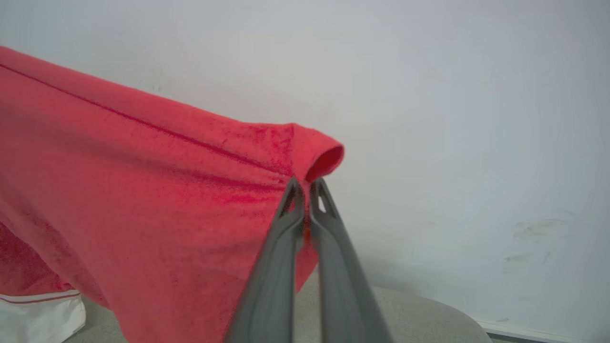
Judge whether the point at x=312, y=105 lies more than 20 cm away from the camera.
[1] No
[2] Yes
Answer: 2
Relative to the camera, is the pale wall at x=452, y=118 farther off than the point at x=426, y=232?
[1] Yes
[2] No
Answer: 2
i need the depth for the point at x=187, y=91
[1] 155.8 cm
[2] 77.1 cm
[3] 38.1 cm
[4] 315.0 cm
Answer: 3
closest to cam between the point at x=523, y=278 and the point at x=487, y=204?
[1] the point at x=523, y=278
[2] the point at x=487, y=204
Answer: 2
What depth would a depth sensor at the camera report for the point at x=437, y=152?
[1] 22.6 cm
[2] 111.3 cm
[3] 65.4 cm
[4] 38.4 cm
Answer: 4
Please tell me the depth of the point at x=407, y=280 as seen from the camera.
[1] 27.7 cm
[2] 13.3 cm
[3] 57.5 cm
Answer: 3
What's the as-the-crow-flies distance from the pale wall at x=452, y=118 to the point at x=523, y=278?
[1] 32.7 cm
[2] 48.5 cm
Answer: 2
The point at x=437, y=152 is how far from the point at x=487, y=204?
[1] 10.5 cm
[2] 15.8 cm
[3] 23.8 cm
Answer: 2
